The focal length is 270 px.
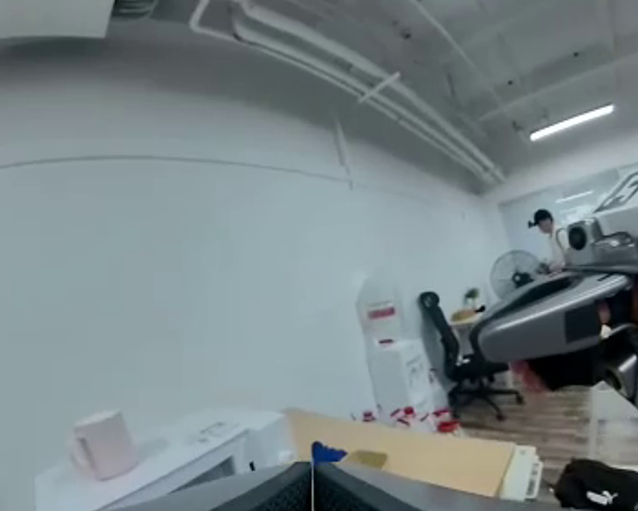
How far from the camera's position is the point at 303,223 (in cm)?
188.9

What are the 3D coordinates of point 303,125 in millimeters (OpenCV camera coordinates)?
(-119, -1083, 2272)

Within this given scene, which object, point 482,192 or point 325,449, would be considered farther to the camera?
point 482,192

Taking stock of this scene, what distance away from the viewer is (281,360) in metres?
1.44

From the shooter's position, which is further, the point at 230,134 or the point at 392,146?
the point at 392,146

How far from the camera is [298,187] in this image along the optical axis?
1.97m

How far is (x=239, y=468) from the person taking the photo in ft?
1.20

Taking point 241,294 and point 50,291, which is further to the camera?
point 241,294

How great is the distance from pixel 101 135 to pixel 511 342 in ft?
5.76

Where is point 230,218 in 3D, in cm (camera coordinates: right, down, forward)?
(-49.0, -22.1, 153.1)

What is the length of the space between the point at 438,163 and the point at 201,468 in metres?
4.69

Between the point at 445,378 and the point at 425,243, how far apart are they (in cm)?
148.4

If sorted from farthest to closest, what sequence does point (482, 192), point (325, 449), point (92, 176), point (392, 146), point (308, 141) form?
point (482, 192) > point (392, 146) > point (308, 141) > point (92, 176) > point (325, 449)

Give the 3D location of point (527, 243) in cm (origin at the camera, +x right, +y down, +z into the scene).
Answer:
(403.1, -41.4, 477.5)

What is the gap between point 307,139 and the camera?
2.23 m

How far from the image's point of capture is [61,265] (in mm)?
906

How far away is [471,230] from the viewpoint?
4.33m

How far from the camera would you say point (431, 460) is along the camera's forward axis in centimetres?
55.6

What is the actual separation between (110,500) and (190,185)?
4.839 feet

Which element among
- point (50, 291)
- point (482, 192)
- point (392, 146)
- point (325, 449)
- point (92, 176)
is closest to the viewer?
point (325, 449)

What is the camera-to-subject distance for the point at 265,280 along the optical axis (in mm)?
1547

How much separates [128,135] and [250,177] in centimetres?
73.7

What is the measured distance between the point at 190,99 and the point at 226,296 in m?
1.30
